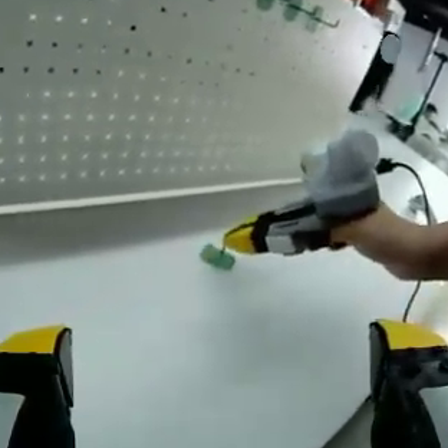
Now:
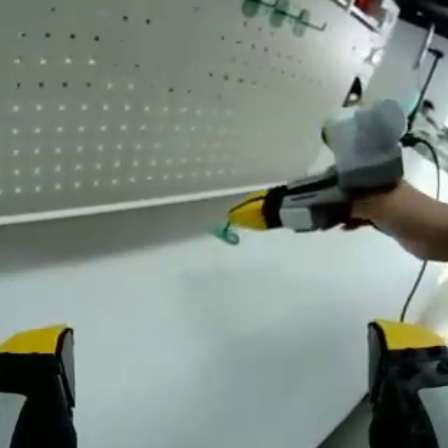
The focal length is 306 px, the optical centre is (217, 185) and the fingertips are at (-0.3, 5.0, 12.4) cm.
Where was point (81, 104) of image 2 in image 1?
[90, 91]
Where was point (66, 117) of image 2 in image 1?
[75, 104]
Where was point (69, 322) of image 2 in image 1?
[67, 321]
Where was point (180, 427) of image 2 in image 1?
[182, 426]
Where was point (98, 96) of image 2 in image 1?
[108, 84]
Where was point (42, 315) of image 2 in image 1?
[42, 309]
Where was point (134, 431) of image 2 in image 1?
[135, 430]
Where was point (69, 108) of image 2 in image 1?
[78, 95]
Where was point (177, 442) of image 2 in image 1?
[179, 442]
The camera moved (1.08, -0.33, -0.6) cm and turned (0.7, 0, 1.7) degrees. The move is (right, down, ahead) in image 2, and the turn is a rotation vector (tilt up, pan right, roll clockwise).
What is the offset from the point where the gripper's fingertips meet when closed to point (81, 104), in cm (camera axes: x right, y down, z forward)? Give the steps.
In image 1: (90, 91)
Lens distortion: too large to triangulate
Depth ≈ 30.0 cm
Right of the camera ≈ -14.9 cm
Down from the camera ≈ -8.8 cm
From the fingertips = (right, down, depth) − fingertips = (-14.9, -8.8, 30.0) − (-0.3, 5.0, 12.4) = (-14.6, -13.8, 17.6) cm
If I closed now, would that point be between the fingertips? no
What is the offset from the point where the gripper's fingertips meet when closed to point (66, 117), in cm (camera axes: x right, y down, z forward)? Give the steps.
In image 1: (75, 104)
Lens distortion: too large to triangulate
Depth ≈ 29.9 cm
Right of the camera ≈ -16.5 cm
Down from the camera ≈ -7.5 cm
From the fingertips = (right, down, depth) − fingertips = (-16.5, -7.5, 29.9) − (-0.3, 5.0, 12.4) = (-16.2, -12.5, 17.5) cm
If I closed now, would that point be between the fingertips? no
